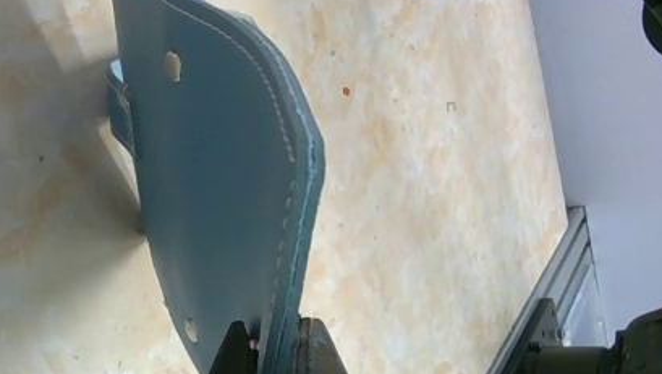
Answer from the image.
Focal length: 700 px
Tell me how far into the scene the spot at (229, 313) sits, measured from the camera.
Around 154 millimetres.
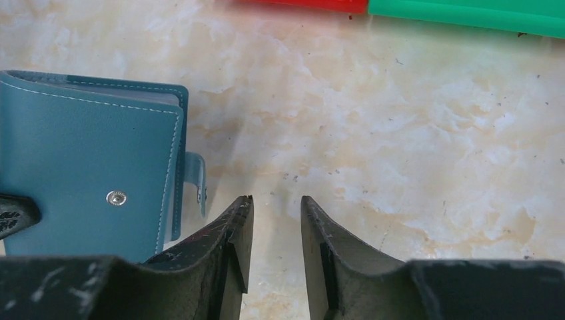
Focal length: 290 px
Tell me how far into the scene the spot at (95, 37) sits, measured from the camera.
Around 244 millimetres.
